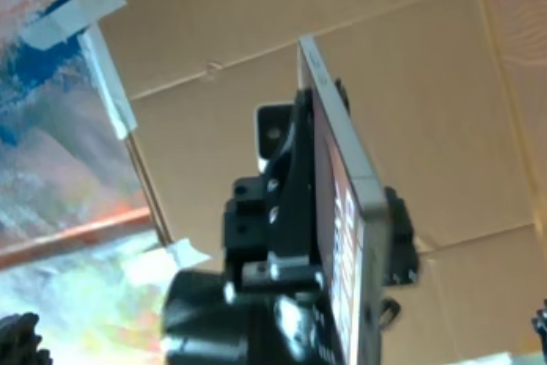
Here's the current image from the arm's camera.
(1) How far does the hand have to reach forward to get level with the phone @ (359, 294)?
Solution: 4.6 cm
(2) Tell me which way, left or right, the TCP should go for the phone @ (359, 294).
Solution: Right
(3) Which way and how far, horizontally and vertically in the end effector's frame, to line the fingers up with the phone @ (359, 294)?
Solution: Right 2.5 cm, down 2.9 cm
